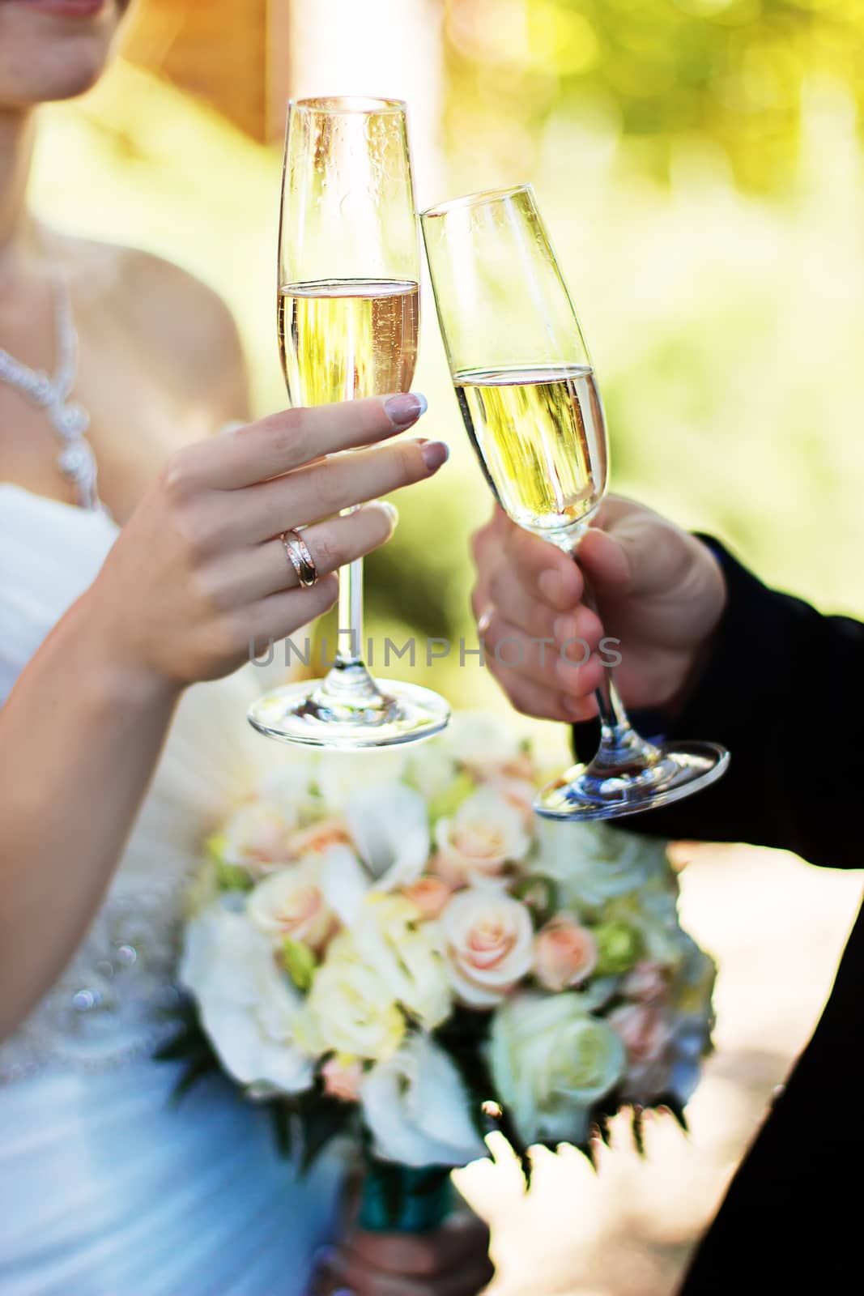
Estimate the camera's range to the teal ribbon on bouquet at pixel (404, 1196).
(a) 47.6 cm (b) 77.6 cm
=> b
does the spot at (470, 1026) exceed 39 cm in distance from the camera
(a) Yes (b) No
=> a
Camera distance of the champagne flute at pixel (347, 362)?
(a) 282.4 cm (b) 140.8 cm (c) 70.2 cm
=> c
How far does the camera sit from the bridal bouquet at pixel (440, 962)?
(a) 42.6 cm (b) 252.2 cm (c) 139.4 cm (d) 77.0 cm
=> d
If I'm looking through this camera, how far away is the spot at (603, 1050)?
(a) 25.2 cm (b) 43.5 cm (c) 130.4 cm (d) 75.3 cm
=> d
